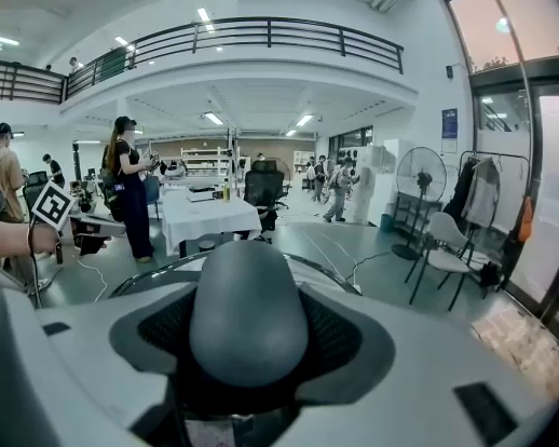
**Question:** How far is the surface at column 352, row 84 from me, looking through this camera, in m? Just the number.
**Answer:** 2.010

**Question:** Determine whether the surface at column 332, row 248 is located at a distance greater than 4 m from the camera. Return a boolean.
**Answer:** false

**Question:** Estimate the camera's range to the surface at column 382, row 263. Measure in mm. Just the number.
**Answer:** 1925

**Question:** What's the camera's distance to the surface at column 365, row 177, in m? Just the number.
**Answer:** 3.451

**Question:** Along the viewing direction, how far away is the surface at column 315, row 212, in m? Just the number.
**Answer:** 4.052

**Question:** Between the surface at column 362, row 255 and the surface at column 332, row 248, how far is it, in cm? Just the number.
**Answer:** 39.3

